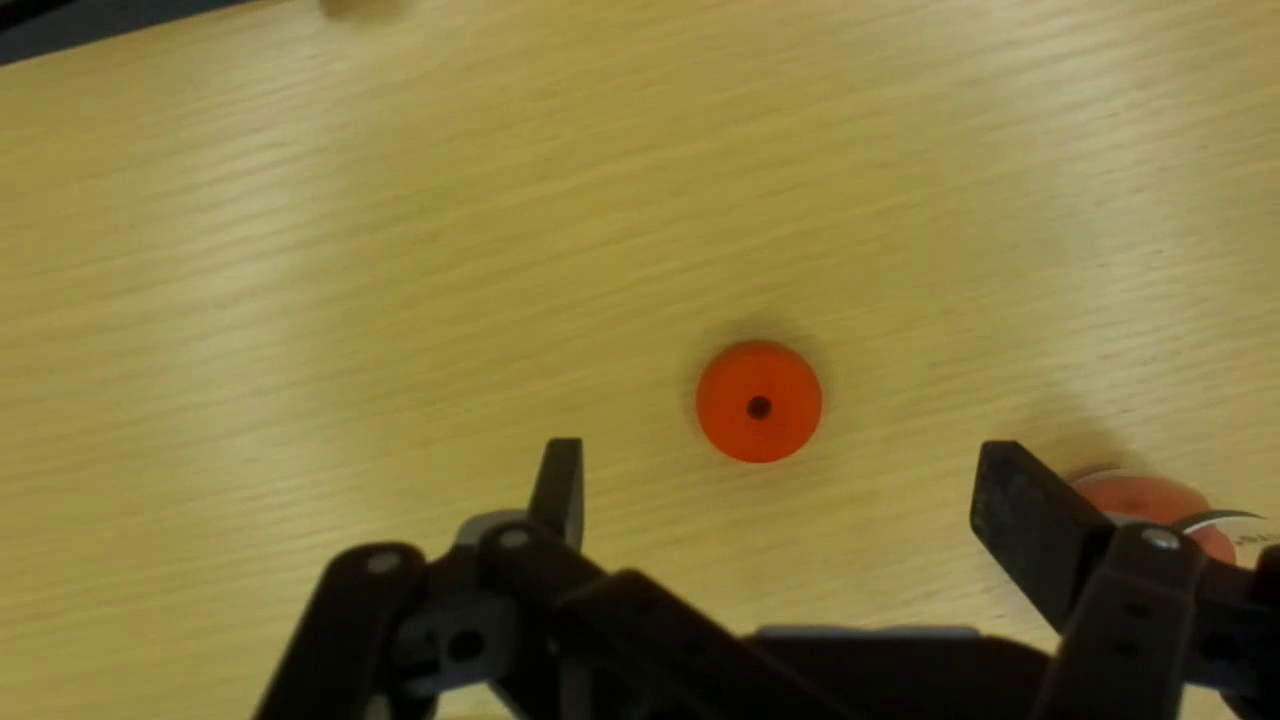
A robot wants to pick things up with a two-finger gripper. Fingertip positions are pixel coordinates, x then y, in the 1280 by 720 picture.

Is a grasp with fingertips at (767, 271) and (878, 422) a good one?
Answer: No

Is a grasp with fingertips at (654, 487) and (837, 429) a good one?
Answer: No

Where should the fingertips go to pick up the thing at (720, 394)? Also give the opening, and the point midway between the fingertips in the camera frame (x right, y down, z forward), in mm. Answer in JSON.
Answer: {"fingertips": [[665, 432], [850, 362]], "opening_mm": 59, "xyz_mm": [34, 10, 219]}

